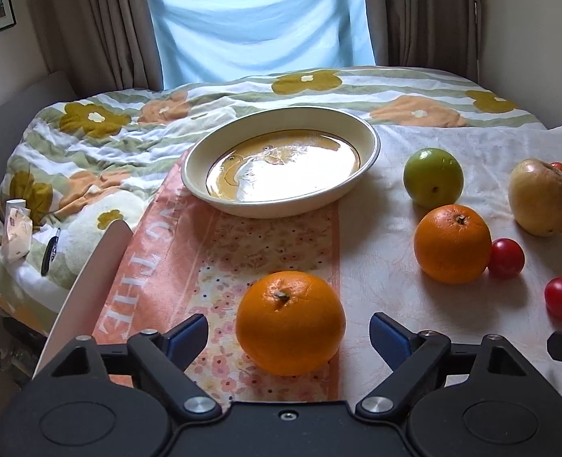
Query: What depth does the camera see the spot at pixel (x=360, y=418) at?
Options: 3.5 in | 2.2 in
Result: 2.2 in
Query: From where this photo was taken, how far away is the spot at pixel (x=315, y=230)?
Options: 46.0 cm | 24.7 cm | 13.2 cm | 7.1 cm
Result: 24.7 cm
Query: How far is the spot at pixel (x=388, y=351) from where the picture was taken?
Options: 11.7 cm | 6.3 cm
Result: 11.7 cm
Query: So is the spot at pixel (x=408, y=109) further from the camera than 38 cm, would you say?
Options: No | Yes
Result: Yes
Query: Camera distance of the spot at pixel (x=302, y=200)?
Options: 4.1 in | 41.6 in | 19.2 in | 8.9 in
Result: 8.9 in
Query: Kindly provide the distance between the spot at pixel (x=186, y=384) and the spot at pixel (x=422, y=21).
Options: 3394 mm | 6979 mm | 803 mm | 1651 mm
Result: 1651 mm
